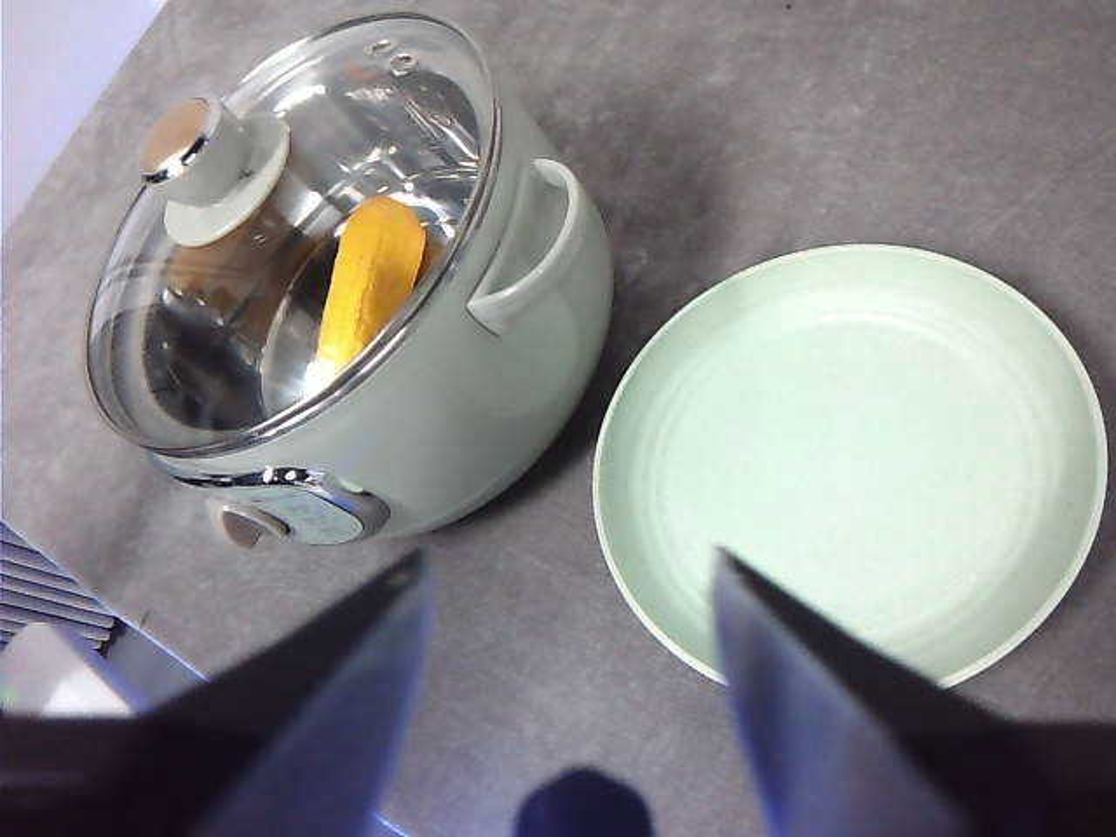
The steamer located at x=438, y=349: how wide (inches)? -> About 8.7 inches.
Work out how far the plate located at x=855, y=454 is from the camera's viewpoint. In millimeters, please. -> Depth: 339 millimeters.
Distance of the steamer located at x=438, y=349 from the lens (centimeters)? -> The steamer located at x=438, y=349 sits about 31.6 centimeters away.
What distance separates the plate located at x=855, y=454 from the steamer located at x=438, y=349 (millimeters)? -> Best guess: 182 millimeters.
